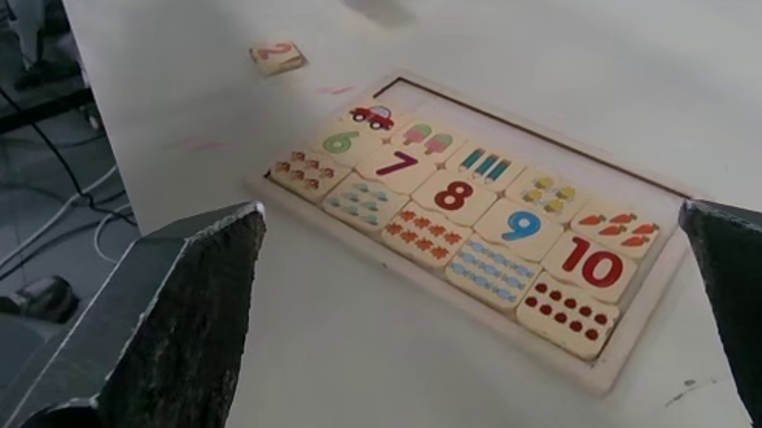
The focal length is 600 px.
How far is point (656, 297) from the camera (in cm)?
24.7
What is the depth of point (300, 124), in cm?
34.3
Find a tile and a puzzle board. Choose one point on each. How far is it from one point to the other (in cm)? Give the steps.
Tile: at (555, 309), depth ≈ 24.3 cm
Puzzle board: at (547, 240), depth ≈ 27.0 cm
Difference in the image plane ≈ 2.6 cm
Depth difference = 27.0 − 24.3 = 2.7 cm
Total distance = √(difference in the image plane² + depth difference²) = √(2.6² + 2.7²) = 3.7 cm
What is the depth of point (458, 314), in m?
0.244
